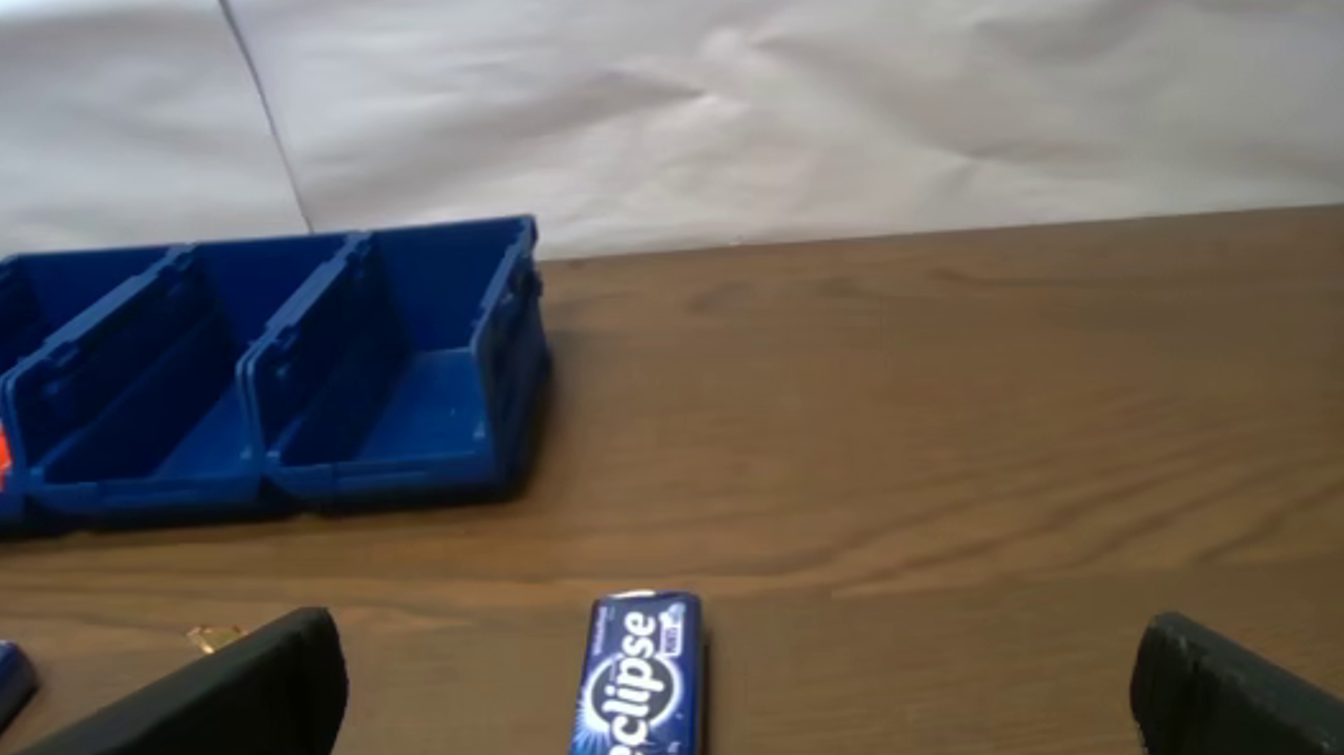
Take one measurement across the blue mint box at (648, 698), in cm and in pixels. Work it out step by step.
Physical size: about 3.9 cm
Edges: (576, 697), (701, 700)
Size in the image = sqrt((701 - 576)^2 + (700 - 697)^2) = 125 px
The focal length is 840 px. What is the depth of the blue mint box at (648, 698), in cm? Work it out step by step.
Depth = focal length * physical size / size in the image = 840 * 3.9 / 125 = 26.2 cm
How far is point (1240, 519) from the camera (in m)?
0.347
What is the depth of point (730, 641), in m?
0.307
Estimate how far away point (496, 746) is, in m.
0.275
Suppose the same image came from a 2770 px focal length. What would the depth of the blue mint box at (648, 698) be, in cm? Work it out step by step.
Depth = focal length * physical size / size in the image = 2770 * 3.9 / 125 = 86.4 cm
